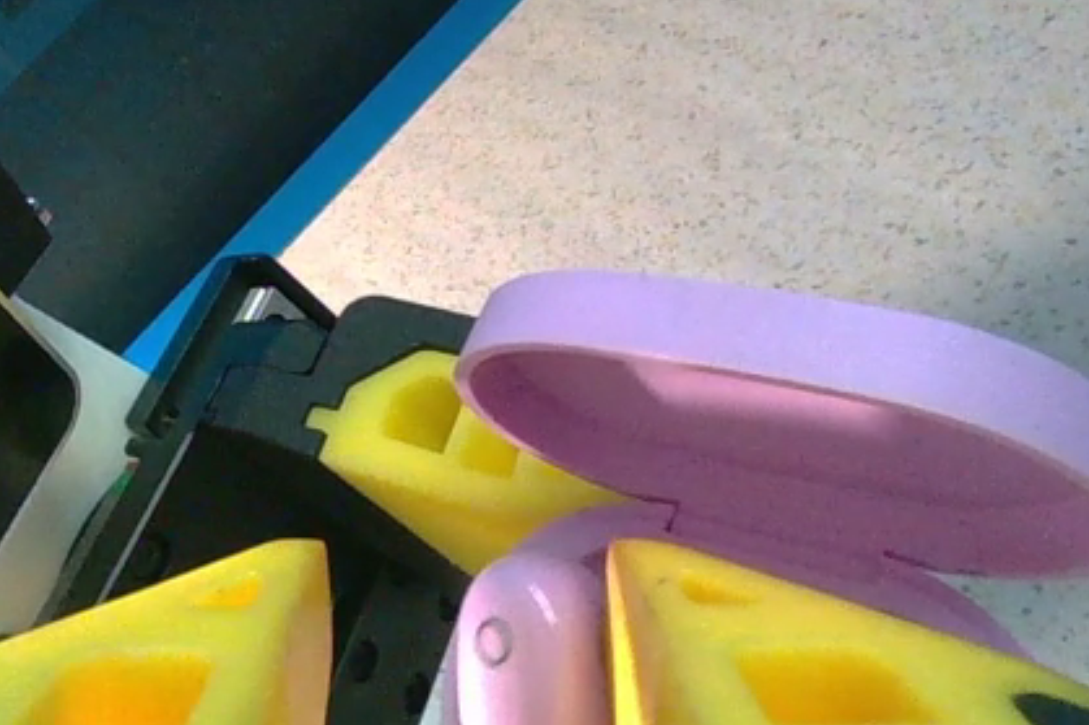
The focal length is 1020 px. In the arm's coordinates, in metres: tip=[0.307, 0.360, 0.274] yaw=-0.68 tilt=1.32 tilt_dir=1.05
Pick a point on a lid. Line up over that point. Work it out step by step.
Lid: pixel (781, 414)
Spot straight below the gripper: (530, 641)
Gap right in the picture: about 0.030 m
Gap up in the picture: about 0.014 m
Picture right, in the arm's axes = (cos(yaw), sin(yaw)) = (cos(-0.68), sin(-0.68)) = (0.778, -0.629)
Picture up, in the arm's axes = (-sin(yaw), cos(yaw)) = (0.629, 0.778)
Move = gap right * picture right + gap up * picture up = 0.030 * (0.778, -0.629) + 0.014 * (0.629, 0.778) = (0.032, -0.008) m
New position = tip + move = (0.307, 0.360) + (0.032, -0.008) = (0.339, 0.352) m
Length of the move = sqrt(0.032^2 + (-0.008)^2) = 0.033 m
Already lined up (within 0.02 m)? 0.033 >= 0.02, so no
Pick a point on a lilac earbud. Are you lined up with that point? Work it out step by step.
Lilac earbud: pixel (534, 687)
Spot straight below the gripper: (530, 641)
Gap right in the picture: about 0.000 m
Gap up in the picture: about -0.004 m
Picture right, in the arm's axes = (cos(yaw), sin(yaw)) = (cos(-0.68), sin(-0.68)) = (0.778, -0.629)
Picture up, in the arm's axes = (-sin(yaw), cos(yaw)) = (0.629, 0.778)
Move = gap right * picture right + gap up * picture up = 0.000 * (0.778, -0.629) + (-0.004) * (0.629, 0.778) = (-0.003, -0.003) m
New position = tip + move = (0.307, 0.360) + (-0.003, -0.003) = (0.304, 0.357) m
Length of the move = sqrt((-0.003)^2 + (-0.003)^2) = 0.004 m
Lined up (within 0.02 m)? 0.004 < 0.02, so yes
